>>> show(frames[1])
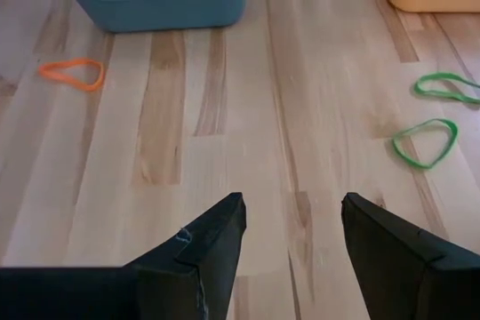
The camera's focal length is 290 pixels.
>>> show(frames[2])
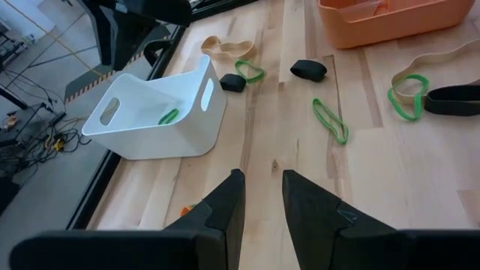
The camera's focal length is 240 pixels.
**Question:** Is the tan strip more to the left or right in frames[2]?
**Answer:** Right.

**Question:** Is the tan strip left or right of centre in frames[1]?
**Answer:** Left.

